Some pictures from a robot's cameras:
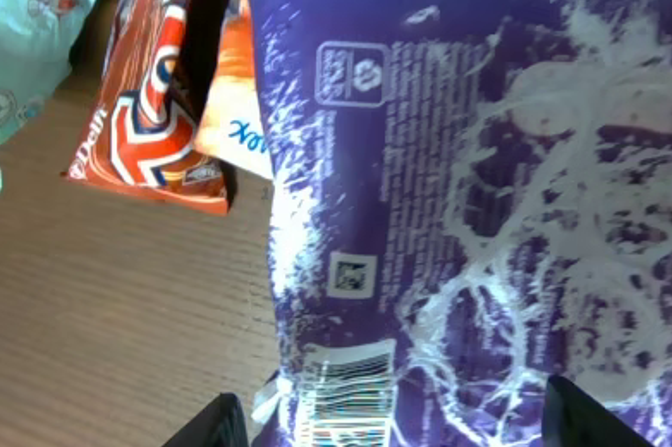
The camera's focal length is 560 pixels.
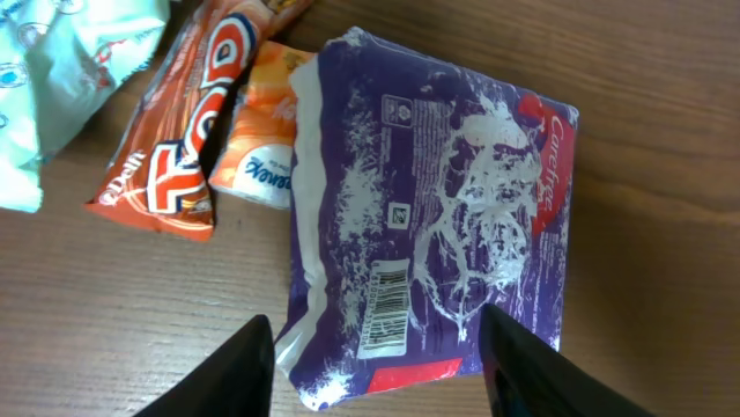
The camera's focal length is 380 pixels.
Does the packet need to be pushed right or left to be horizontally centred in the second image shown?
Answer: right
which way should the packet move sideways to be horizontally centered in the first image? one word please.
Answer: left
